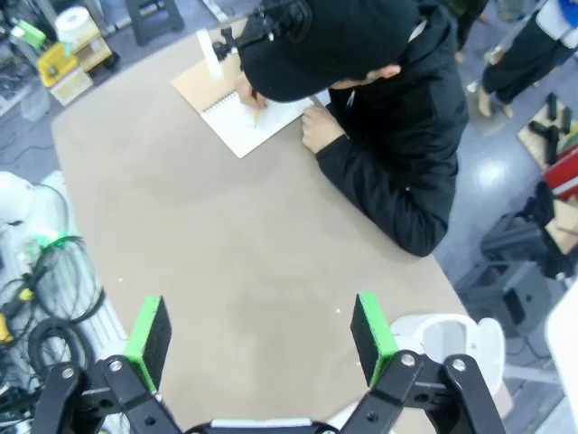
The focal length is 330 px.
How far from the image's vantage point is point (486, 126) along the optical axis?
1744 mm

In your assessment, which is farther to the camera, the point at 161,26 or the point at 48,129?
the point at 161,26

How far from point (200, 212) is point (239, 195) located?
0.084m

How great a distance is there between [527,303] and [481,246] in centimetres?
51.3

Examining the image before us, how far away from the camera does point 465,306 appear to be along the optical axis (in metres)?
1.312

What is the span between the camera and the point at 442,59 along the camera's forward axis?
0.474 m

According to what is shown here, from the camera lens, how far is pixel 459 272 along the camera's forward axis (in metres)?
1.518

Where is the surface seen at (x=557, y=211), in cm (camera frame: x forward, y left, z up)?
(108.7, -116.7, 6.0)

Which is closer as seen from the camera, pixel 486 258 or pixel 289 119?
pixel 289 119

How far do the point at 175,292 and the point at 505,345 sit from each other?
165.7cm

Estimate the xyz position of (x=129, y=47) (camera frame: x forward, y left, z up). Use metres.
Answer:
(1.753, 1.042, 1.159)

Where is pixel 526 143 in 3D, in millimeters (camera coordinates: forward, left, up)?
(1716, -1565, 537)

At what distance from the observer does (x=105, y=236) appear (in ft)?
1.995

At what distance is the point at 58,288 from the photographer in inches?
27.93

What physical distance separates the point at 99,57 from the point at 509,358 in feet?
9.418

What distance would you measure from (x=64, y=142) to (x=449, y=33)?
2.857ft

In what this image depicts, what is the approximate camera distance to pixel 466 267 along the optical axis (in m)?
1.526

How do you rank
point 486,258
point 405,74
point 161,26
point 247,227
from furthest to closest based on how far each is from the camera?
1. point 161,26
2. point 486,258
3. point 247,227
4. point 405,74

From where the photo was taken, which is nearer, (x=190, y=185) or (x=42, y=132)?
(x=190, y=185)

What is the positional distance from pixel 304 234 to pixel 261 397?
317 millimetres

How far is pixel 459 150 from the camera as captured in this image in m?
1.693

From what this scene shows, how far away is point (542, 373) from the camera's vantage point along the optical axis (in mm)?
769

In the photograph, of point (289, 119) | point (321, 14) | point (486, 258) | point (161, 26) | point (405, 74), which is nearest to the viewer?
point (321, 14)
